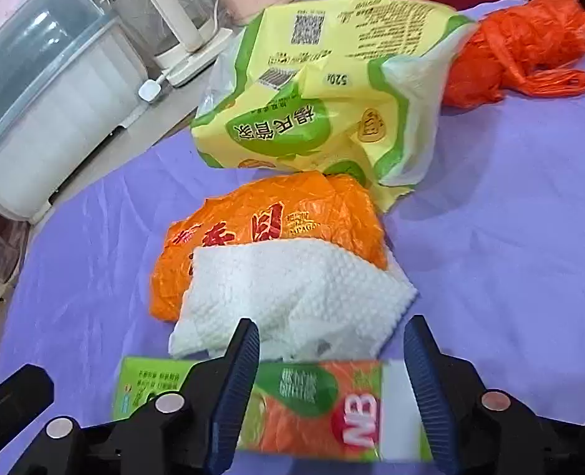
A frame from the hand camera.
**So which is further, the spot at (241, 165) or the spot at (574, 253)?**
the spot at (241, 165)

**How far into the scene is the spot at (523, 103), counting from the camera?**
20.3 cm

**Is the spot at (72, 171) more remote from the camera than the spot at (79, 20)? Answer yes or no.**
yes

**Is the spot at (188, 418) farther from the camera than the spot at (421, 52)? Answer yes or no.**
no

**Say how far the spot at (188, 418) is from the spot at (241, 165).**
17.6 cm

